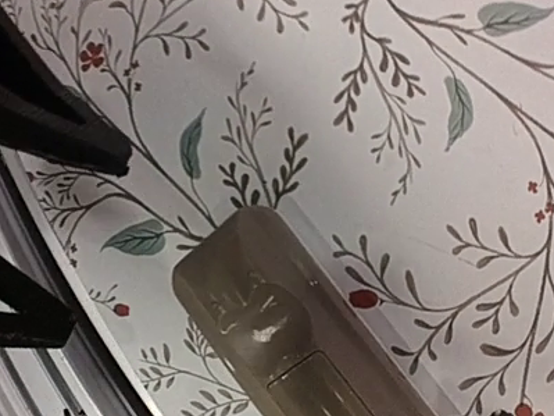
the depth at the point at (338, 304)? Reply in plain English.
That's 15 centimeters.

Tell me the distance from the viewpoint to the point at (147, 322). Reply in plain English.
19 centimeters or so.

Estimate the camera's range to the point at (544, 146). Reply in plain English.
Depth: 15 centimeters.

How far is the point at (147, 322) to the point at (365, 395)? Reply in plain English.
Approximately 10 centimeters.

